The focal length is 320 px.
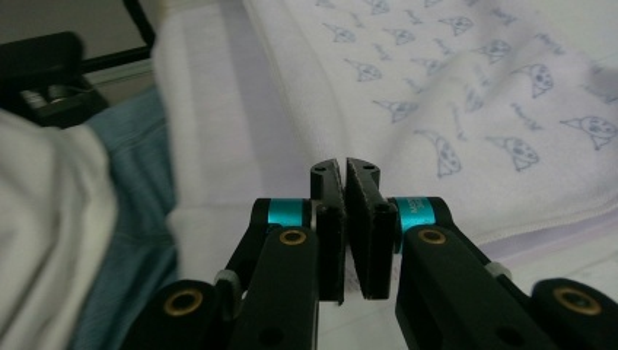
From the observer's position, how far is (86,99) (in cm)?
107.9

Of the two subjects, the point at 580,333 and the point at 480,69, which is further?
the point at 480,69

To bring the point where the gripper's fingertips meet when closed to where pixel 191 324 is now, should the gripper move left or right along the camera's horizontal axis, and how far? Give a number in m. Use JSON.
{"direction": "left", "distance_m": 0.027}

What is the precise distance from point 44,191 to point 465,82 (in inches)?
14.07

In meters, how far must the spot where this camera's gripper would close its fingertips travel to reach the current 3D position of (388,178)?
0.095

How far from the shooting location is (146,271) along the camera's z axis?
0.987 feet

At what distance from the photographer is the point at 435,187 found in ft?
0.640

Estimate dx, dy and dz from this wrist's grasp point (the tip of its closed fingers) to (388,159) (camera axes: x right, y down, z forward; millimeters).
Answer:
(43, -16, 94)

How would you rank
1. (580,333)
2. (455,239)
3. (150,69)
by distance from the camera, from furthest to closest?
(150,69)
(455,239)
(580,333)

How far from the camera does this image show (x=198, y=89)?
27.6cm

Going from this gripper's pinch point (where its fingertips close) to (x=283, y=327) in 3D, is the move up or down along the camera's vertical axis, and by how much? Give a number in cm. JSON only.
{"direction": "down", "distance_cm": 1.7}

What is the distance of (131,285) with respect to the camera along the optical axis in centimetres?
28.4

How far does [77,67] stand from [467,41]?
1.492 feet

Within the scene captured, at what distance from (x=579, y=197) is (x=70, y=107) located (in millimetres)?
1288

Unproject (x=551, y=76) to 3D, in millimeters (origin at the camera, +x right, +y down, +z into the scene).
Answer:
(186, -75, 240)

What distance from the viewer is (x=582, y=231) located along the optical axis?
184mm

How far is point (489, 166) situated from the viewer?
7.98 inches

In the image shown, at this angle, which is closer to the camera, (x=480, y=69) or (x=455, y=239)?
(x=455, y=239)

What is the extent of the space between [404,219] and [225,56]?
0.273 meters

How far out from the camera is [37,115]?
0.435 meters

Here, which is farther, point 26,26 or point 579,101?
point 26,26

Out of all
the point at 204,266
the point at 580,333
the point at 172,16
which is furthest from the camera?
the point at 172,16

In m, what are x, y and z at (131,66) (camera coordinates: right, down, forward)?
(-0.752, -0.461, 1.341)

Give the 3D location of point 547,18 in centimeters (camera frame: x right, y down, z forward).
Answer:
(20.8, -13.6, 27.4)

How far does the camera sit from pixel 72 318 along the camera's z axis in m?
0.247

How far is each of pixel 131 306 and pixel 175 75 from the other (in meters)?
0.211

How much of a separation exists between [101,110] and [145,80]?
0.218m
